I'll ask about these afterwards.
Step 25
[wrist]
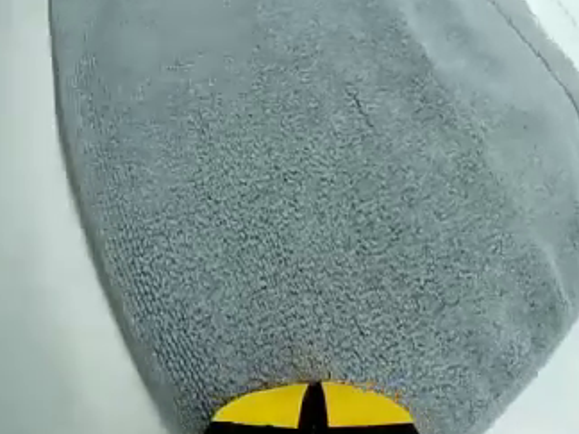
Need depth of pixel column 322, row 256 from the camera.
~131 millimetres.
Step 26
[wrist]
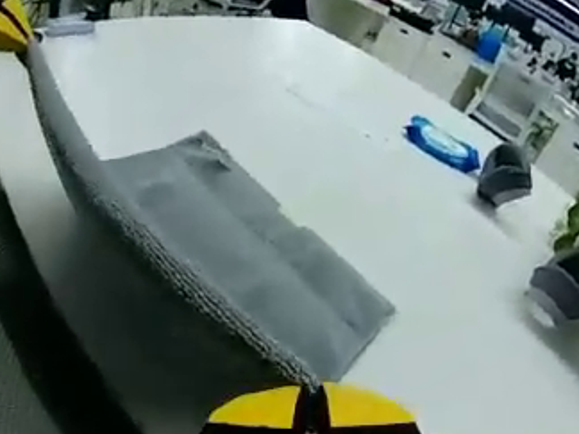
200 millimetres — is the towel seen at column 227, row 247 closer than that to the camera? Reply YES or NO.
NO.
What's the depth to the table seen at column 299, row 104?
~705 millimetres.
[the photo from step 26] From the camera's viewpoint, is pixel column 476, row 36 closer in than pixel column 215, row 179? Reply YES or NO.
NO.
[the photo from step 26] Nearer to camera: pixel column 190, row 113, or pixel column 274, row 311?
Pixel column 274, row 311.
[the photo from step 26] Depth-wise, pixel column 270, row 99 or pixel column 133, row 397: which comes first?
Pixel column 133, row 397.
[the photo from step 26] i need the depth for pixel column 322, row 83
~841 millimetres.
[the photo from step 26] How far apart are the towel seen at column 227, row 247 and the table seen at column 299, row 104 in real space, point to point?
~413 millimetres.
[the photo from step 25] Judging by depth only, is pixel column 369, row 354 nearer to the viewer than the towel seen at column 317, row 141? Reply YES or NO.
YES.
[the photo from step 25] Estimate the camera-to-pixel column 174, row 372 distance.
~110 millimetres.
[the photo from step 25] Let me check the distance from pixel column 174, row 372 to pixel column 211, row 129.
~86 millimetres.
